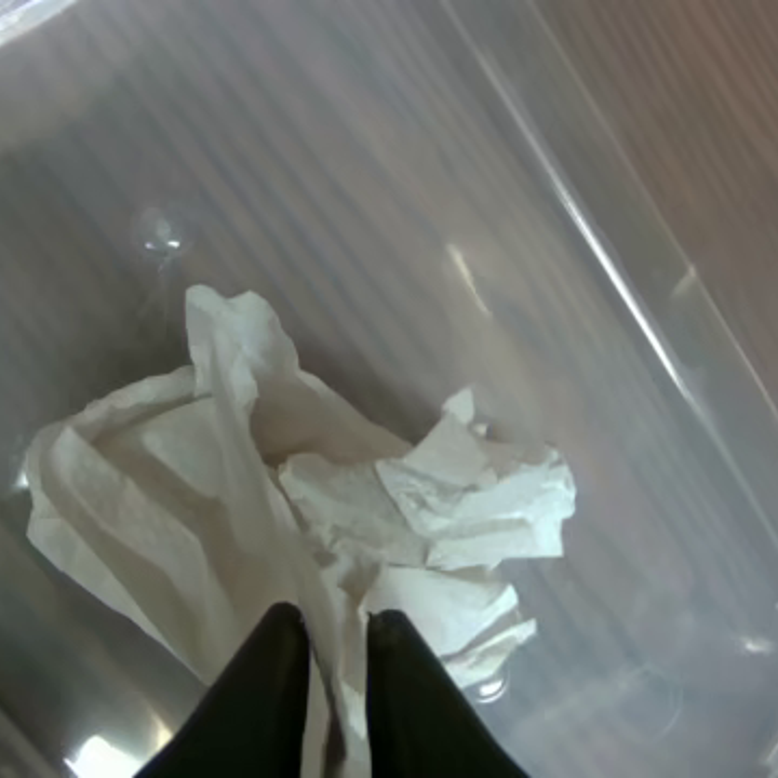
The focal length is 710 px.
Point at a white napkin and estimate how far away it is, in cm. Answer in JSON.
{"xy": [234, 500], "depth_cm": 13.1}
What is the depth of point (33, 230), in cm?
14.2
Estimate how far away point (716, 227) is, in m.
0.181
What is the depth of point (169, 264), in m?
0.148
